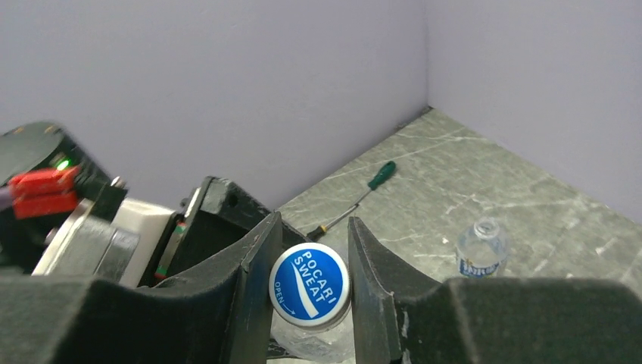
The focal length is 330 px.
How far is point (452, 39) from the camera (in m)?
0.737
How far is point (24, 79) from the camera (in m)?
0.480
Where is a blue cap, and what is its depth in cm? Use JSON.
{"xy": [309, 283], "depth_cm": 11.3}
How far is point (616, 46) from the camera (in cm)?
47.2
